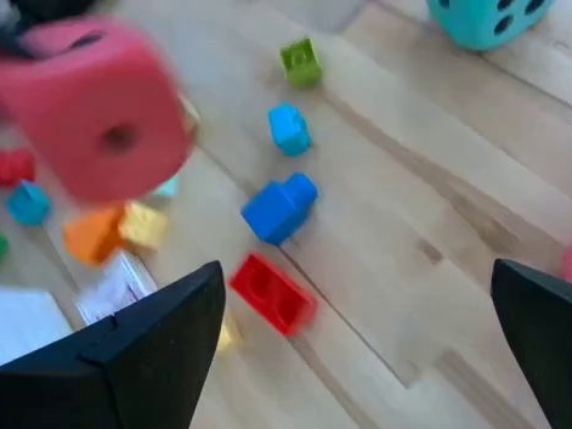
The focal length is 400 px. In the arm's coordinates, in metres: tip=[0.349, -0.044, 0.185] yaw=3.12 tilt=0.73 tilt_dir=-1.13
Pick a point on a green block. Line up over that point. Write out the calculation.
Green block: at (299, 54)
Going straight down, the gripper lands at: (445, 312)
Gap right in the image ≈ -0.105 m
Gap up in the image ≈ 0.223 m
Image right, in the arm's axes = (cos(yaw), sin(yaw)) = (cos(3.12), sin(3.12)) = (-1.000, 0.022)
Image up, in the arm's axes = (-sin(yaw), cos(yaw)) = (-0.022, -1.000)
Move = gap right × image right + gap up × image up = -0.105 × (-1.000, 0.022) + 0.223 × (-0.022, -1.000) = (0.100, -0.225) m
New position = tip + move = (0.349, -0.044) + (0.100, -0.225) = (0.449, -0.269) m
Distance to move = √(0.100² + (-0.225)²) = 0.246 m
Lined up already (within 0.02 m)? 0.246 ≥ 0.02, so no
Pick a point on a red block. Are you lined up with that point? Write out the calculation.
Red block: at (277, 298)
Going straight down, the gripper lands at: (445, 312)
Gap right in the image ≈ -0.112 m
Gap up in the image ≈ 0.011 m
Image right, in the arm's axes = (cos(yaw), sin(yaw)) = (cos(3.12), sin(3.12)) = (-1.000, 0.022)
Image up, in the arm's axes = (-sin(yaw), cos(yaw)) = (-0.022, -1.000)
Move = gap right × image right + gap up × image up = -0.112 × (-1.000, 0.022) + 0.011 × (-0.022, -1.000) = (0.112, -0.013) m
New position = tip + move = (0.349, -0.044) + (0.112, -0.013) = (0.461, -0.057) m
Distance to move = √(0.112² + (-0.013)²) = 0.113 m
Lined up (within 0.02 m)? 0.113 ≥ 0.02, so no
